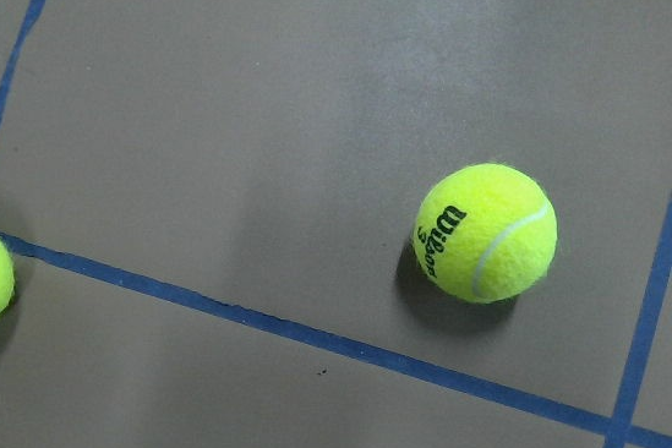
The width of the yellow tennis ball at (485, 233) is 2.6 in.
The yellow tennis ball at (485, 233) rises 2.5 in from the floor.
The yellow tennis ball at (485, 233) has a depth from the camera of 10.1 in.
